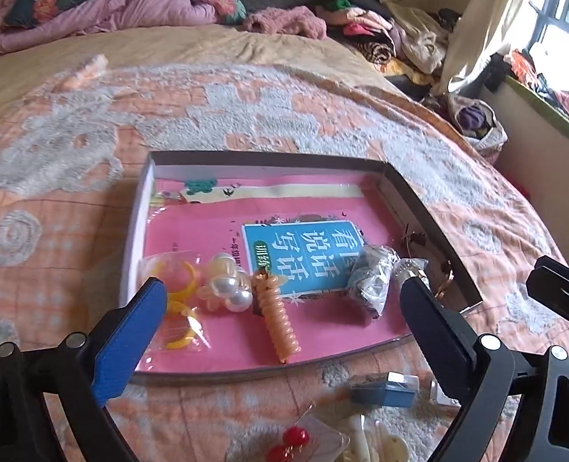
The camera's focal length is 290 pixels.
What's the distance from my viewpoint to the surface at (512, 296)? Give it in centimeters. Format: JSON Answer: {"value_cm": 28.6}
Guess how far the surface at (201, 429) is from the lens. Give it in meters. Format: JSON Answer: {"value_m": 0.152}
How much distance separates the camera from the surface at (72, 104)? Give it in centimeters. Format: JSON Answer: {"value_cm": 38.0}
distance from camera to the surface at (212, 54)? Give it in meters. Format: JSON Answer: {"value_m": 0.715}
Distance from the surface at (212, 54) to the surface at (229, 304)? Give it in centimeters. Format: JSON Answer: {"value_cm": 78.4}
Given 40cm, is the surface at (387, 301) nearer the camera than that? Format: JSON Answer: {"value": true}
